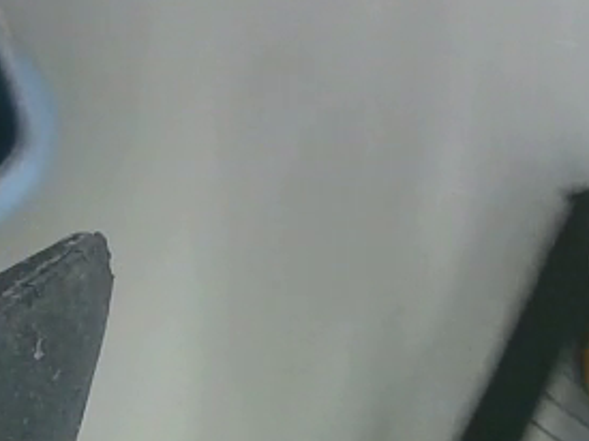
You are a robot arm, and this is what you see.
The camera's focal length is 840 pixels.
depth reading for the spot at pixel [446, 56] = 47 cm
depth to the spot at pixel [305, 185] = 43 cm
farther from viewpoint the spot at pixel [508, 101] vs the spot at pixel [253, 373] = The spot at pixel [508, 101]
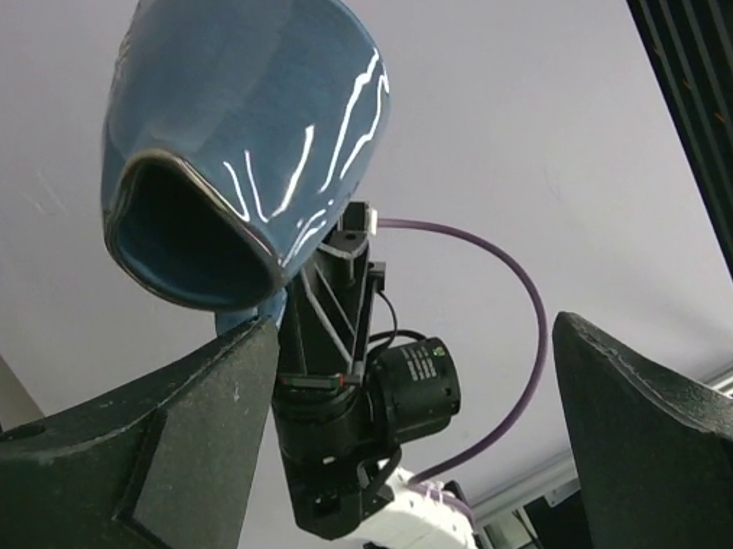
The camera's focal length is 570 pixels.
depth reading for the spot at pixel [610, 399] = 10 cm
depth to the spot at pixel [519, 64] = 73 cm
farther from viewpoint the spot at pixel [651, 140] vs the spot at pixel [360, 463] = The spot at pixel [651, 140]
